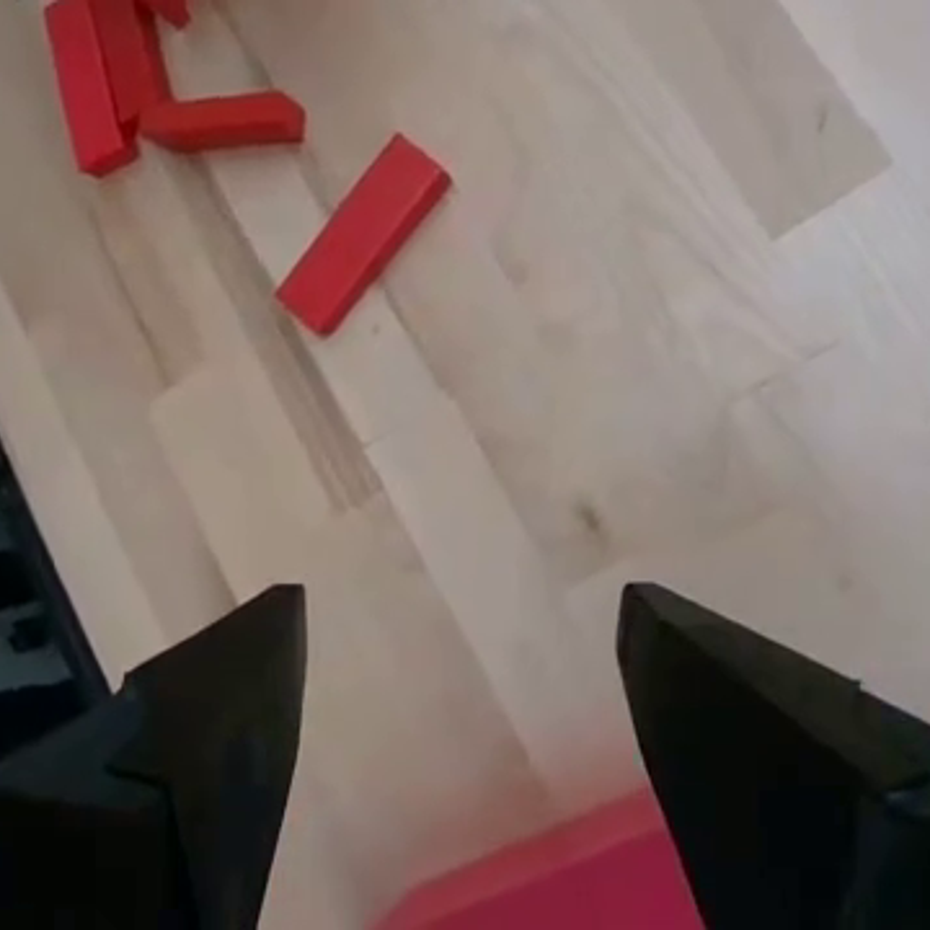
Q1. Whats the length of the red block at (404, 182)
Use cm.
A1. 8.7 centimetres

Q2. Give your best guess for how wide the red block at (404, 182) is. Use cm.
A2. 3.2 centimetres

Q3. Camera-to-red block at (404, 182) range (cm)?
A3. 35.3 centimetres

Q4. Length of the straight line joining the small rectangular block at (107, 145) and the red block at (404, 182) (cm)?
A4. 16.1 centimetres

